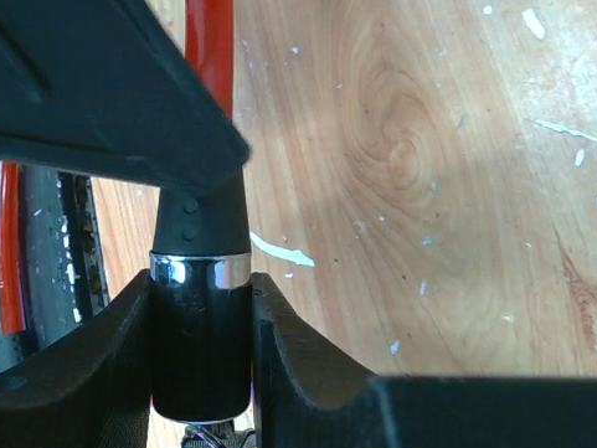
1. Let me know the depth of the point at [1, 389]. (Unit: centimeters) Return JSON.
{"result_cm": 6.6}
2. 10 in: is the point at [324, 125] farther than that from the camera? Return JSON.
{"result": false}
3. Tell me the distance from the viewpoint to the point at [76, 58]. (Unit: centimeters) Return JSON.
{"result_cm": 8.3}
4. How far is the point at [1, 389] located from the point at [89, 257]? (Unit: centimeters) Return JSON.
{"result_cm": 22.4}
